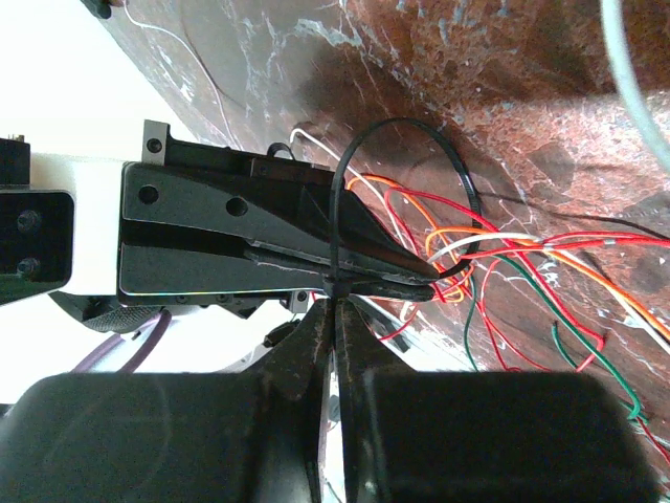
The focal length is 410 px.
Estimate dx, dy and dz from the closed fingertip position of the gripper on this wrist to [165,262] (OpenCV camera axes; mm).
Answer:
(-60, -15, 6)

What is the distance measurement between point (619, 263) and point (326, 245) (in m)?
0.095

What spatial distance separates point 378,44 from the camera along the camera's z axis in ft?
0.460

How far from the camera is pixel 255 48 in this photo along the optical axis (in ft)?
0.725

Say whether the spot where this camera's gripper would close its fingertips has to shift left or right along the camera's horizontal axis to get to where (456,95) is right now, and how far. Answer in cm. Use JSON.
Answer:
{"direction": "right", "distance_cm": 4.3}

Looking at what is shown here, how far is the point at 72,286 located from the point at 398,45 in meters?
0.149

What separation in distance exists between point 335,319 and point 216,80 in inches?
11.02

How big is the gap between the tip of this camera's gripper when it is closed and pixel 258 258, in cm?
3.0

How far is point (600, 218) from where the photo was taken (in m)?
0.120

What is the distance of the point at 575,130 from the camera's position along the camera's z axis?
0.343 feet

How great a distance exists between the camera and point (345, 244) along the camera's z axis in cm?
15.2

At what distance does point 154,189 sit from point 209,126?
37.5cm

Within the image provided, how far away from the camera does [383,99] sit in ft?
0.534

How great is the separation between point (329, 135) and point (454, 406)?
21.6 cm

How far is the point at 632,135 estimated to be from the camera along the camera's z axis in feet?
0.307

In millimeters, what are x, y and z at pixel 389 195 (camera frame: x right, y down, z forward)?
(29, -32, 225)

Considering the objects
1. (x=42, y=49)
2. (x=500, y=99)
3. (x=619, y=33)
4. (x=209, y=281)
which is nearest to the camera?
(x=619, y=33)

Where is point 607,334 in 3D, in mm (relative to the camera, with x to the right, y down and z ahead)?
(106, 31, 160)

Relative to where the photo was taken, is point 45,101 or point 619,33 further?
point 45,101

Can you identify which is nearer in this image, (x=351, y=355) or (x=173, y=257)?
(x=351, y=355)

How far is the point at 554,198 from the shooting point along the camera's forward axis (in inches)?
5.05

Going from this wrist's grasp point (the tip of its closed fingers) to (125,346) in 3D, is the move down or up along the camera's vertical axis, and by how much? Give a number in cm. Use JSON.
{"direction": "down", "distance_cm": 4.7}

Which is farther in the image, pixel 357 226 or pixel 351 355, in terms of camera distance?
pixel 357 226

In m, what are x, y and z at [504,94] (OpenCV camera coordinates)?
(0.046, -0.045, 0.114)

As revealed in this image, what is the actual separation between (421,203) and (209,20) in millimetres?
170

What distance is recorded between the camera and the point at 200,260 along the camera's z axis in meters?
0.156

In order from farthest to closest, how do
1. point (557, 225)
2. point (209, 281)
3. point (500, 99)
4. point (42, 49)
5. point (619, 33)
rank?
point (42, 49), point (209, 281), point (557, 225), point (500, 99), point (619, 33)
